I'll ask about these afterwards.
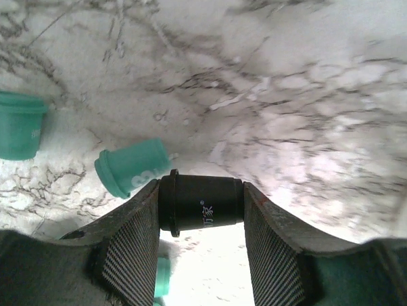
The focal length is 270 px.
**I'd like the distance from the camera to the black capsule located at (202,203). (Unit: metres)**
0.135 m

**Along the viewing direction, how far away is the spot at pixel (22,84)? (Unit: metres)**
0.198 m

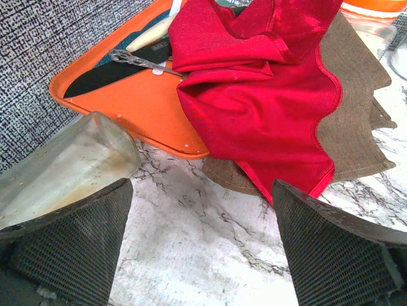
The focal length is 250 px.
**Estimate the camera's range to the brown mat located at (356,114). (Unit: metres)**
0.277 m

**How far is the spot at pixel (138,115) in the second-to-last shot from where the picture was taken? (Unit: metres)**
0.195 m

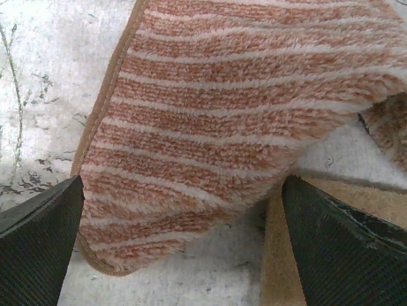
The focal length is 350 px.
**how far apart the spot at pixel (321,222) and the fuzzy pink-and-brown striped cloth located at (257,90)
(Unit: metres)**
0.067 m

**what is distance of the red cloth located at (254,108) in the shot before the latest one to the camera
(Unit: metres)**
0.235 m

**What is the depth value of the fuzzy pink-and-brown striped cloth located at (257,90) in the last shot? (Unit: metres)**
0.154 m

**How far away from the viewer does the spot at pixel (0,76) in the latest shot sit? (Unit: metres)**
0.184 m

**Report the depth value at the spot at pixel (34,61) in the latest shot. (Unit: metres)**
0.187 m

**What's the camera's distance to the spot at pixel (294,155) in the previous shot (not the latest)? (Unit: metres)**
0.237 m

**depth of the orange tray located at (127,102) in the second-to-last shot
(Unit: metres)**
0.292 m

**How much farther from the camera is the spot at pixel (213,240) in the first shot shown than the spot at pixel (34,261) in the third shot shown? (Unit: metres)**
0.099 m

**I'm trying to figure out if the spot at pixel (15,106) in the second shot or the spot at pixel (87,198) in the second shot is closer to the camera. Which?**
the spot at pixel (87,198) in the second shot

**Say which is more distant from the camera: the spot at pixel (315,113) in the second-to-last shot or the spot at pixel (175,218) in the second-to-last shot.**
the spot at pixel (315,113) in the second-to-last shot

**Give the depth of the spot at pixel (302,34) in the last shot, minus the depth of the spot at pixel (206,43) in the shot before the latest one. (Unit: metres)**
-0.148 m

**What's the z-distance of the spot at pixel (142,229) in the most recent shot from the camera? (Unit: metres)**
0.161 m

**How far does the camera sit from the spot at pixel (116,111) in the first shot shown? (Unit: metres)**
0.196 m

